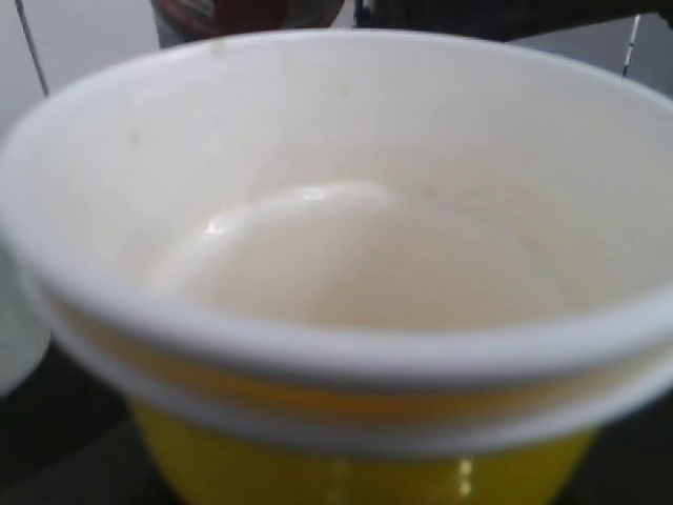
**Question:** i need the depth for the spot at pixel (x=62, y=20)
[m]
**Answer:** 0.40 meters

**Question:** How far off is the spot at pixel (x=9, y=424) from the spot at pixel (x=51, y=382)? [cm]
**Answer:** 3 centimeters

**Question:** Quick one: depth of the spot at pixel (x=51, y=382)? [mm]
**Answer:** 277 millimeters

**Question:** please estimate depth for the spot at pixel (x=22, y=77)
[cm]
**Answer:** 38 centimeters

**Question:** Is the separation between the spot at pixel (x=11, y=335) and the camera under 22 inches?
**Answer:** yes

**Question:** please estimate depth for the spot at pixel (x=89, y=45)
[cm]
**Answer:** 42 centimeters

